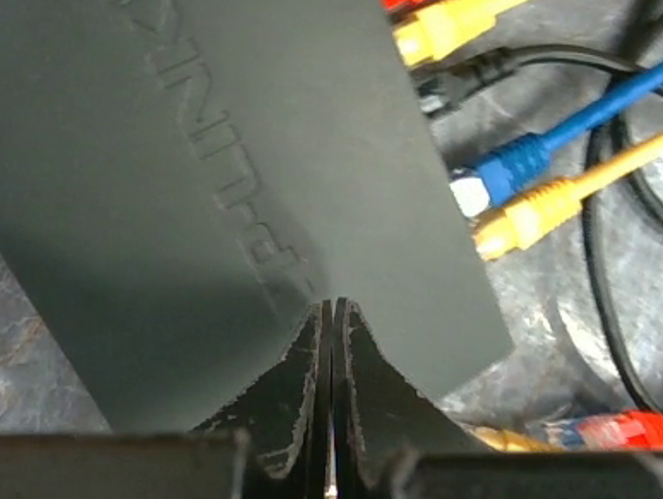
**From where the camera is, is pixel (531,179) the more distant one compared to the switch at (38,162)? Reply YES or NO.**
YES.

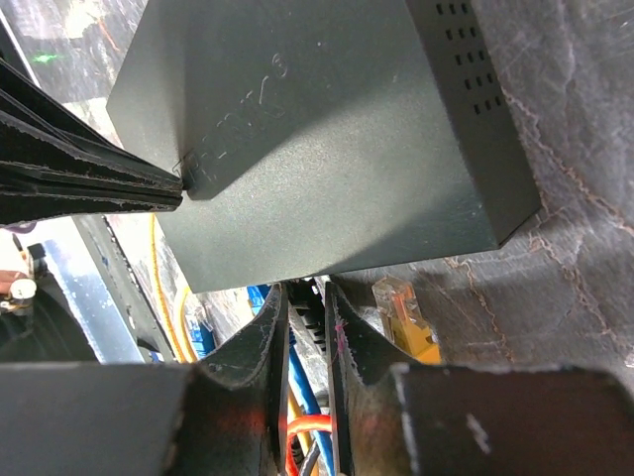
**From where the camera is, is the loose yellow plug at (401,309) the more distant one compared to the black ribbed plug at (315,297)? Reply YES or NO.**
NO.

